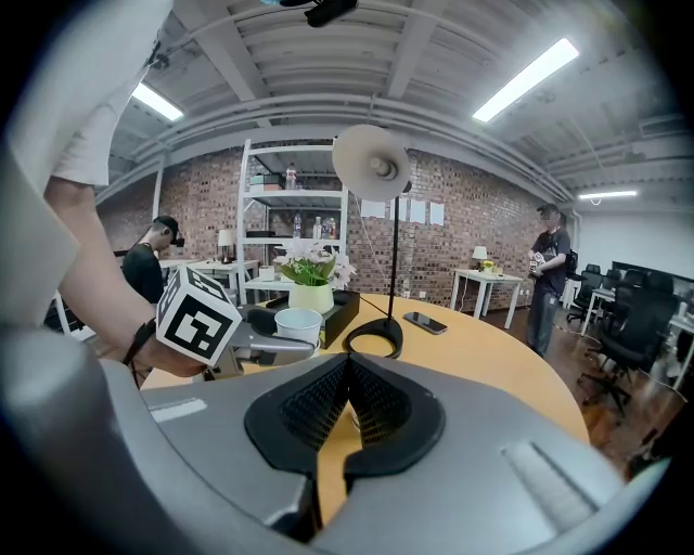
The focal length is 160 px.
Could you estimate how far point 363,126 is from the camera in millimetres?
192

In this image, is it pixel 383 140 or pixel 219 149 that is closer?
pixel 383 140

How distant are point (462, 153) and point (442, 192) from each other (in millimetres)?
784

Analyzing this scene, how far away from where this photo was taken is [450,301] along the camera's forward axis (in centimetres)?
215.5

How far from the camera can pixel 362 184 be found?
1.074 feet

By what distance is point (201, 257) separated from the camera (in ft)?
6.144

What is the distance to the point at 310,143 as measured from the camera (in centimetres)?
172.3

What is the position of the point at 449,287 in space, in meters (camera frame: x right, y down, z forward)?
(1.430, 0.193, 2.124)

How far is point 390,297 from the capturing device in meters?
0.473

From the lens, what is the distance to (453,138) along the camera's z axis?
4.930 feet

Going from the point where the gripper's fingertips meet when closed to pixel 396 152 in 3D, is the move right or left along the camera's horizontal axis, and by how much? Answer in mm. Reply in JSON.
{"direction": "right", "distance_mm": 85}

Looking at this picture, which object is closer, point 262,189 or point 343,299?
point 343,299

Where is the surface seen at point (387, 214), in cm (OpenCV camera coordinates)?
(46.5, -74.2, 190.7)

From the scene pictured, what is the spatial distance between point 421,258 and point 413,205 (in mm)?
690

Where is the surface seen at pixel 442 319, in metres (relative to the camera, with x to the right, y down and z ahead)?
(0.352, 0.170, 0.556)

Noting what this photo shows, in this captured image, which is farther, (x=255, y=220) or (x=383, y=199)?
(x=255, y=220)

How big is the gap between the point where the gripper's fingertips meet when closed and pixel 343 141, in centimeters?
30.5

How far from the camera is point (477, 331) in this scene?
1.493ft

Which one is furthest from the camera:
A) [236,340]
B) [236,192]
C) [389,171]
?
[236,192]

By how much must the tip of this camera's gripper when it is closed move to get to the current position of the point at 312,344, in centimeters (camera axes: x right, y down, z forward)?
(-4.6, 4.8, 11.5)

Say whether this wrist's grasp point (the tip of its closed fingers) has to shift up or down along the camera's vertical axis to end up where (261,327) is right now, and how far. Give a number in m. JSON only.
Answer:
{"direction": "down", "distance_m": 0.036}

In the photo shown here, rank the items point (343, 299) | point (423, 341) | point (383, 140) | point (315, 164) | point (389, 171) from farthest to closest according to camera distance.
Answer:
point (315, 164) > point (343, 299) > point (423, 341) > point (389, 171) > point (383, 140)

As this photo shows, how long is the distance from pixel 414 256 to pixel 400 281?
37.2 cm

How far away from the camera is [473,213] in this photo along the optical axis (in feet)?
6.370

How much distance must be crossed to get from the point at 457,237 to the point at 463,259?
0.333 metres

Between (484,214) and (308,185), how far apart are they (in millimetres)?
2523

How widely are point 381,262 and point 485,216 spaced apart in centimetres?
179.6
